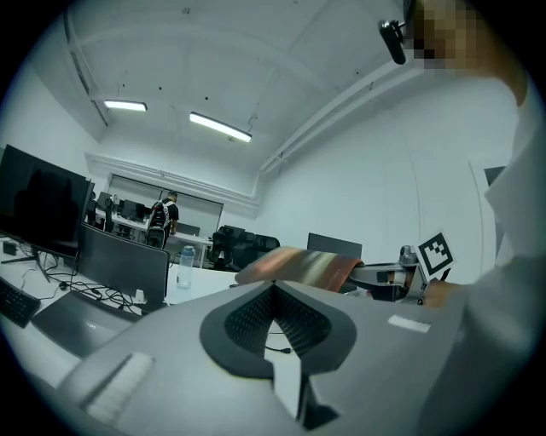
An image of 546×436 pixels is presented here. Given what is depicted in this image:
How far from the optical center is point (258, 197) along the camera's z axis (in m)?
3.753

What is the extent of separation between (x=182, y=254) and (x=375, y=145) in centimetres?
203.9

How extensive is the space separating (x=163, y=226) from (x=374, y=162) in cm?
307.2

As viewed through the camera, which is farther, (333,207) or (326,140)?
(326,140)

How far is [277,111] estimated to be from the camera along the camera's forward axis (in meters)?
2.066

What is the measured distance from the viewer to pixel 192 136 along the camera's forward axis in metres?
2.822

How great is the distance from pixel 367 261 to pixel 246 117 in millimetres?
3133

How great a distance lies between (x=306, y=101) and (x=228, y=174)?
2533 millimetres

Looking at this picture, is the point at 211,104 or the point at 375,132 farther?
the point at 211,104

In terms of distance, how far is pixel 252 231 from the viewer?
3762 mm

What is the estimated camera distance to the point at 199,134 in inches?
107.98

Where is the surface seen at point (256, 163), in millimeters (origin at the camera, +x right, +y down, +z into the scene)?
(-470, -1588, 3681)

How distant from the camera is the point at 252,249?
4.508 ft

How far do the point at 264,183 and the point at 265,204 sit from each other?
73.5 centimetres

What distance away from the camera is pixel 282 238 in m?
2.415

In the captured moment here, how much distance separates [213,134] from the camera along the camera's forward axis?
2792 millimetres

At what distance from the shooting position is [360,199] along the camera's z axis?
4.053ft

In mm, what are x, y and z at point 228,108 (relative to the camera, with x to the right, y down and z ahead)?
(-879, -2179, 2060)

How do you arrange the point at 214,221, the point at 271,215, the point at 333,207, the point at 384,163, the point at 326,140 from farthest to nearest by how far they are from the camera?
1. the point at 214,221
2. the point at 271,215
3. the point at 326,140
4. the point at 333,207
5. the point at 384,163

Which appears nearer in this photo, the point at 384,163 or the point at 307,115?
the point at 384,163

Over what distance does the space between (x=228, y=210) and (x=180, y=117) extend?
2709 mm

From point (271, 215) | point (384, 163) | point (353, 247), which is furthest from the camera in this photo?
point (271, 215)

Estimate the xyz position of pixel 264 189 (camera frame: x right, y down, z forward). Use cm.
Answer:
(-24.1, -82.3, 381.3)
